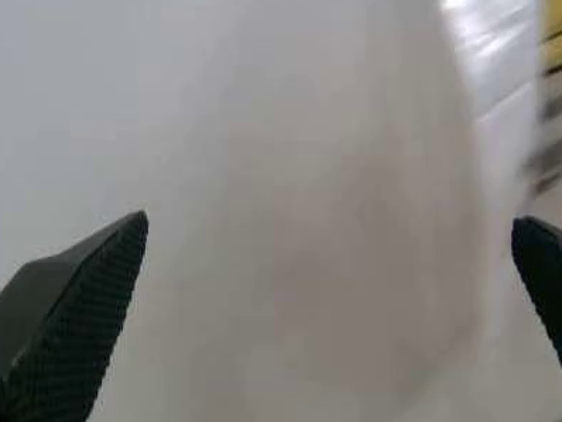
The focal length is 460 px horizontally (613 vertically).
Depth comparison between the spot at pixel 230,35 and the spot at pixel 425,28: which is farther? Answer in a sentence.

Between the spot at pixel 425,28 and the spot at pixel 230,35, the one that lies farther from the camera is the spot at pixel 425,28.

Which sits further from the lens, the spot at pixel 518,144 or the spot at pixel 157,11? Answer in a sentence.

Of the spot at pixel 157,11 and the spot at pixel 518,144, the one with the larger depth is the spot at pixel 518,144.

What distance is the spot at pixel 189,13 from the camera at in m? Answer in a sentence.

In this image, the depth of the spot at pixel 189,13 is roughly 0.277 m.

Work out how far the spot at pixel 229,254 is from the camera's viewpoint. [m] Answer in a sentence.

In this image, the depth of the spot at pixel 229,254 is roughly 0.324 m.

Report the depth value at the spot at pixel 417,17. [m] Answer in a sentence.

The camera is separated from the spot at pixel 417,17 by 0.329 m.

how far apart the spot at pixel 425,28 and the spot at pixel 518,144
[m] Answer in a sentence.

The segment joining the spot at pixel 425,28 and the spot at pixel 518,144 has a length of 0.091 m.

Give me the direct distance from the spot at pixel 157,11 to the spot at pixel 229,254. [m] Answer in a sentence.

From the spot at pixel 157,11 to the spot at pixel 229,254 it is 0.127 m.

Next, the distance between the spot at pixel 189,13 and the spot at pixel 417,17. [m] Answer in a sentence.

The spot at pixel 189,13 and the spot at pixel 417,17 are 0.161 m apart.

